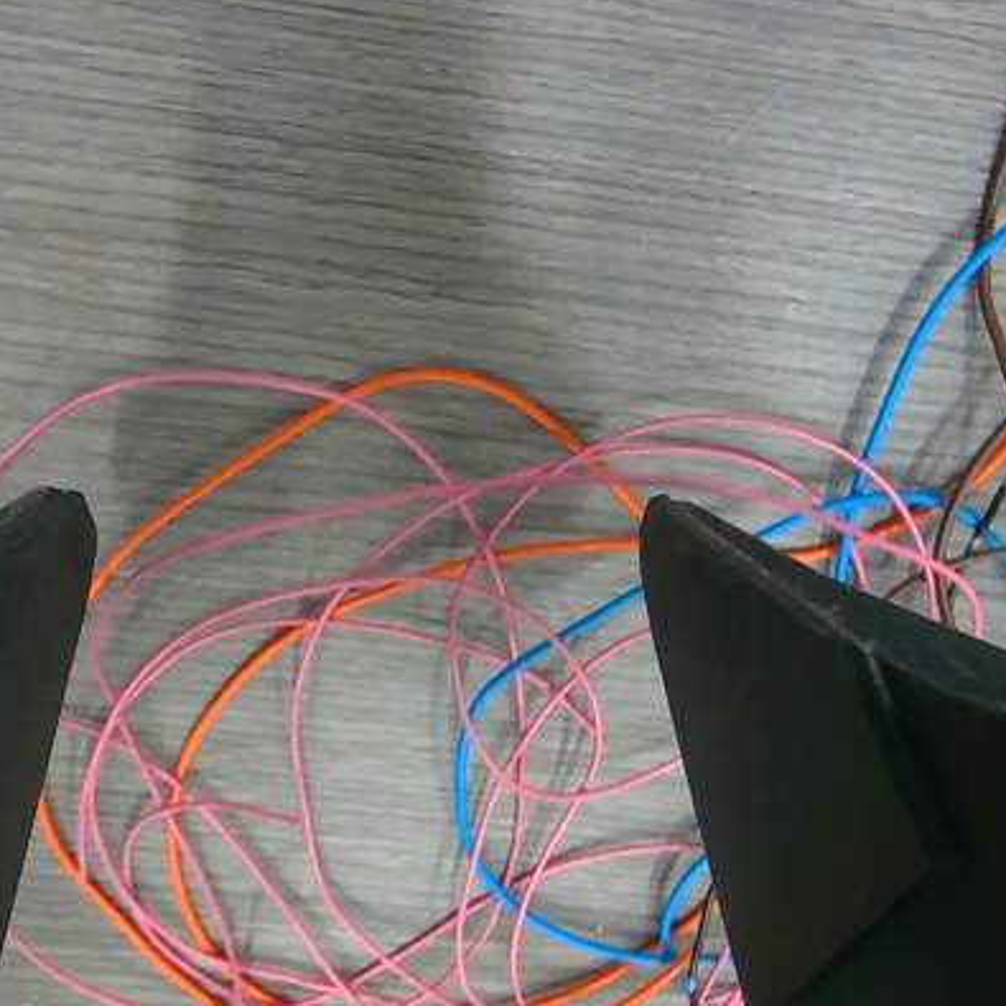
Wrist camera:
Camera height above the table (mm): 155
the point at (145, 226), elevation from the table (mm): 0
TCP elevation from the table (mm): 19
